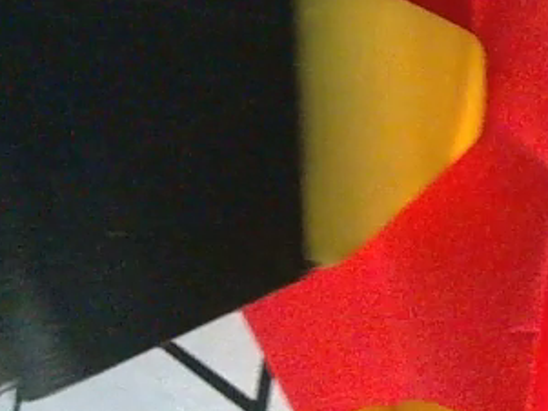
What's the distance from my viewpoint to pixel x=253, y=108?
7.6 centimeters
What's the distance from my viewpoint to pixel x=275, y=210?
7.9 centimeters
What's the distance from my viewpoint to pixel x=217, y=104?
7.6 centimeters
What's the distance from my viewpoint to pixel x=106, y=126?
7.5 centimeters
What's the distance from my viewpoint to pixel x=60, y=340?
8.1 centimeters
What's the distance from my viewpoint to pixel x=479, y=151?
10.6 centimeters
